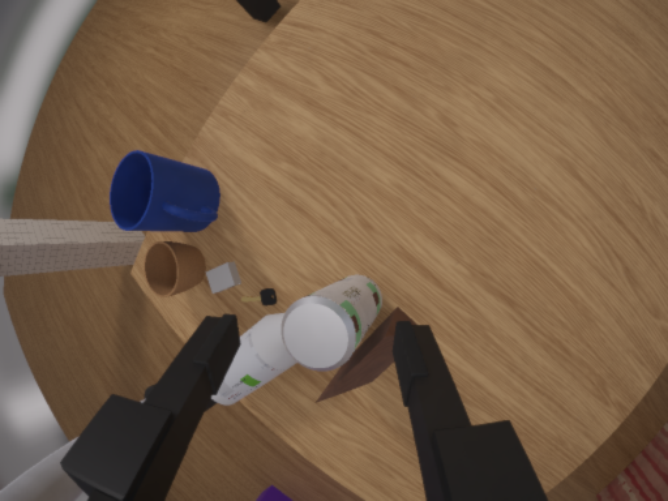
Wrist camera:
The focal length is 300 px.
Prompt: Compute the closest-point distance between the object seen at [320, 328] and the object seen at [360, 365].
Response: about 1.0 cm

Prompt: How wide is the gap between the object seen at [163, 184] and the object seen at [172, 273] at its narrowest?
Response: about 1.2 cm

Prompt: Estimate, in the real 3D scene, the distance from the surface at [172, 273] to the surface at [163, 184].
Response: about 15.5 cm

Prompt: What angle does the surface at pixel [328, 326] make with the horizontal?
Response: about 0 degrees

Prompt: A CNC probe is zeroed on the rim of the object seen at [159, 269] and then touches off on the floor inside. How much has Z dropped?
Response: about 5.7 cm

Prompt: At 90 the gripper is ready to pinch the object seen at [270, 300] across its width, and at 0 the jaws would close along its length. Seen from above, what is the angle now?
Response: about 11 degrees

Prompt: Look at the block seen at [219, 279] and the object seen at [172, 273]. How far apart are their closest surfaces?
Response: about 1.0 cm

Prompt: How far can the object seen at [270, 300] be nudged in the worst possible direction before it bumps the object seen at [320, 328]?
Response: about 7.0 cm

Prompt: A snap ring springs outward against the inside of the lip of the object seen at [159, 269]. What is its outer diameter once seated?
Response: about 6.4 cm

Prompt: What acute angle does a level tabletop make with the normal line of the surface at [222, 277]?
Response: about 90 degrees

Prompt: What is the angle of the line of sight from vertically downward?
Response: about 17 degrees

